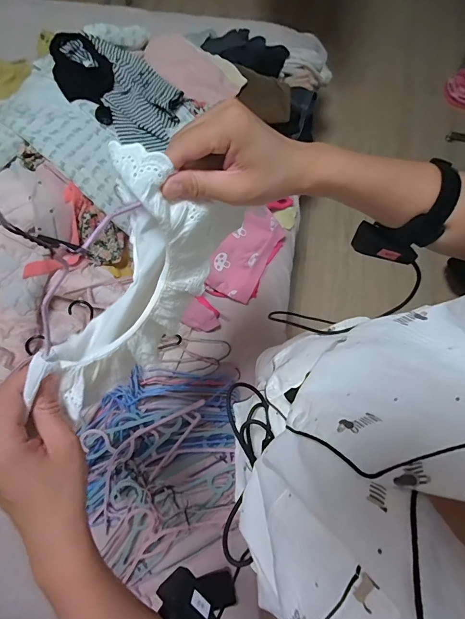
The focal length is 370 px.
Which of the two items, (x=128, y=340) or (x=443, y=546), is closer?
(x=443, y=546)

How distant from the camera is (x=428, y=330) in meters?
0.308

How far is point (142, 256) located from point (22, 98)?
777mm

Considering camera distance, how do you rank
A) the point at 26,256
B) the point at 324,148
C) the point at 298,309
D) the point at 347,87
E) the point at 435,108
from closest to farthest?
the point at 324,148 < the point at 26,256 < the point at 298,309 < the point at 435,108 < the point at 347,87

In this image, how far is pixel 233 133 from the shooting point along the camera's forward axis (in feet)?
0.886

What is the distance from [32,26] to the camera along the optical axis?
1.152 m

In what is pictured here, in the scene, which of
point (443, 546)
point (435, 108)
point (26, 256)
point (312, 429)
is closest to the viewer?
point (443, 546)

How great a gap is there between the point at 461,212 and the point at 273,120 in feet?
2.716

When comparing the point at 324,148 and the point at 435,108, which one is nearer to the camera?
the point at 324,148

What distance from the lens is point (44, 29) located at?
3.673ft

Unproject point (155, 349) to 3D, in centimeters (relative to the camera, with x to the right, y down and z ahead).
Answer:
(-7.8, 4.0, 36.7)

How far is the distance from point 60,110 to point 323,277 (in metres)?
0.954

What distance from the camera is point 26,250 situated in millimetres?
821

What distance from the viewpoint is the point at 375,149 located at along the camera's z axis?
1791 mm

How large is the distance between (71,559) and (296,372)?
11.08 inches

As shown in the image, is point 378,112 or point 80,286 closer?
point 80,286

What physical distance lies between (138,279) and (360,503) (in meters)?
0.246

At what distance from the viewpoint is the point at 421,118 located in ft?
5.413

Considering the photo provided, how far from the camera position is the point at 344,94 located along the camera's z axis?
74.25 inches

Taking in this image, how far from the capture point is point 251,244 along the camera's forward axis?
3.132ft

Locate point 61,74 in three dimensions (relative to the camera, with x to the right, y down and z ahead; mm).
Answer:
(-395, -546, 846)

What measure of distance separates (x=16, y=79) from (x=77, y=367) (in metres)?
1.157

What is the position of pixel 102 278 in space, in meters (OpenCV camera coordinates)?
(-0.311, -0.074, 0.871)
